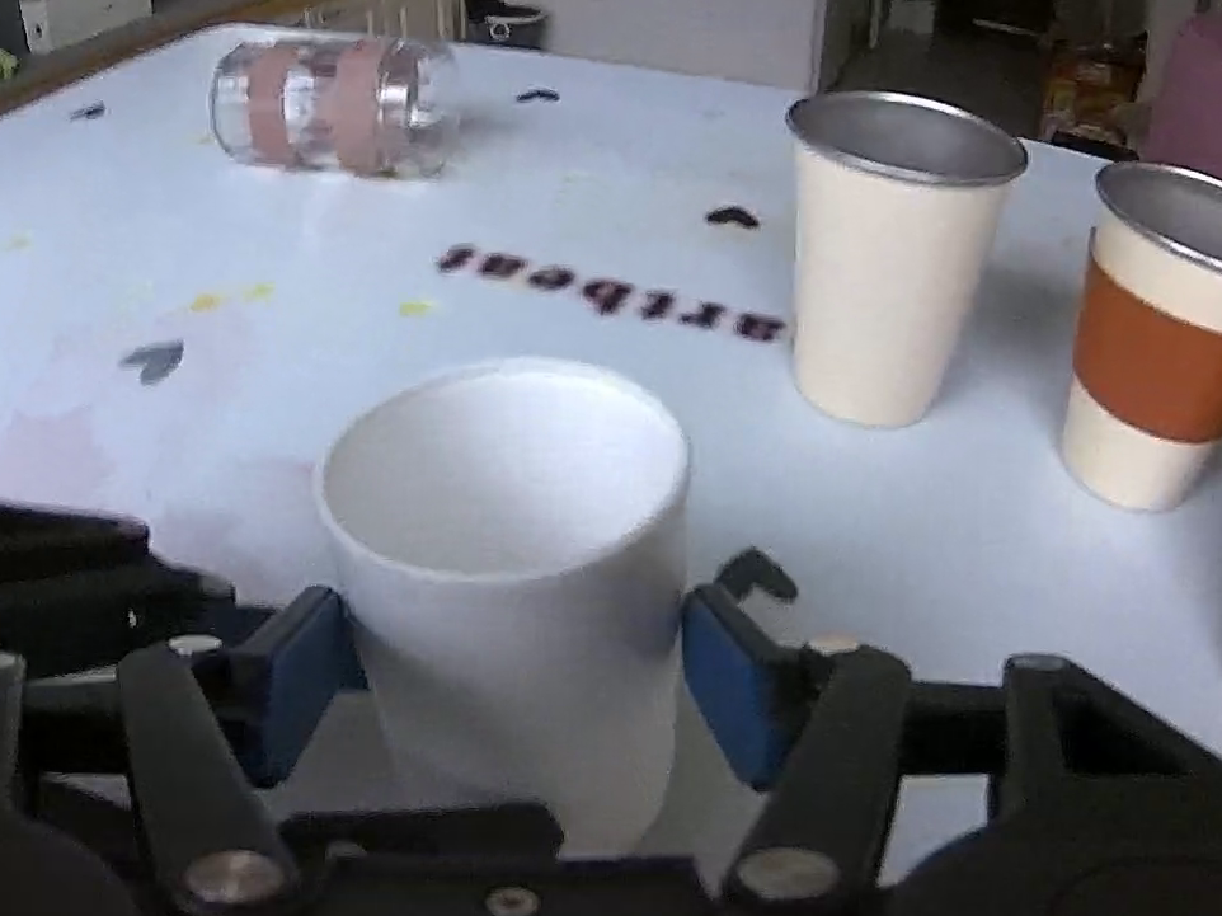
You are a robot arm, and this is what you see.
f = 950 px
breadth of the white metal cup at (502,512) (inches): 1.7
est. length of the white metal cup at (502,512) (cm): 6.6
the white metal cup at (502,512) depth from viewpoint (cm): 15.0
